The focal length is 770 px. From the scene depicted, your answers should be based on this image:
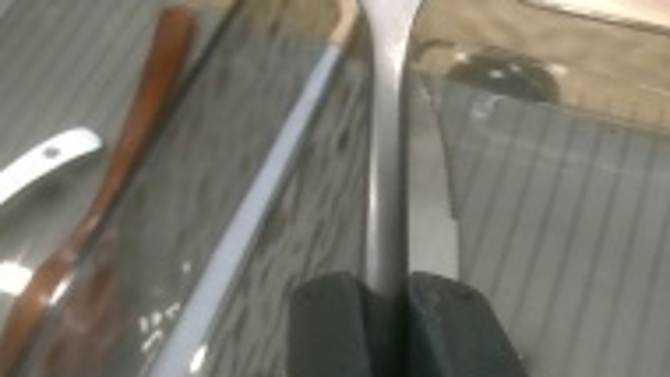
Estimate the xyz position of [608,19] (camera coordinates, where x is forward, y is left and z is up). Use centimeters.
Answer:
(29.4, -10.0, 6.1)

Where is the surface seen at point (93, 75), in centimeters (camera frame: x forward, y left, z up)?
(33.7, 10.5, 4.8)

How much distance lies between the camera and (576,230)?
0.280 metres

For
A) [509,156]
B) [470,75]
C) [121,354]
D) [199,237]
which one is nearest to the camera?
[121,354]

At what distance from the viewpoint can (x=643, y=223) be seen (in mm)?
279

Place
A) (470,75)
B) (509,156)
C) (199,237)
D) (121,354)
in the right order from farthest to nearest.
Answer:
(470,75) → (509,156) → (199,237) → (121,354)

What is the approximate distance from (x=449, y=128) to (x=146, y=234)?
0.431 feet

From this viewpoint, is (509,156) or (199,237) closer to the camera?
(199,237)

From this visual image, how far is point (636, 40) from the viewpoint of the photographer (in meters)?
0.296

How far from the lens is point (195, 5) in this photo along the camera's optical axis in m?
0.352

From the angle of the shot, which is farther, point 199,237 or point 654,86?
point 654,86

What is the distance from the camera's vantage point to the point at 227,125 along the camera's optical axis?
0.266 metres

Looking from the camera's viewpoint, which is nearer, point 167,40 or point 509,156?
point 509,156

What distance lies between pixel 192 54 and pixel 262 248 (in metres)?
0.154

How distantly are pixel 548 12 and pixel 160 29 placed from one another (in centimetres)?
15.8

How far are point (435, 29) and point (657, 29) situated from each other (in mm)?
84

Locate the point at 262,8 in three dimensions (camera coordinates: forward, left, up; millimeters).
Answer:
(265, 24, 59)

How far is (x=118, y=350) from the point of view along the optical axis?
23.7 cm

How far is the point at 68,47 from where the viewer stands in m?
0.346

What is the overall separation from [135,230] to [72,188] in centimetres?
9.3

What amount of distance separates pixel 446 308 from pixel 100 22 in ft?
0.990

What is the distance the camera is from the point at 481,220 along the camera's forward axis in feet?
0.936

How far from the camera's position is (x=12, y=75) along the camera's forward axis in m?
0.341
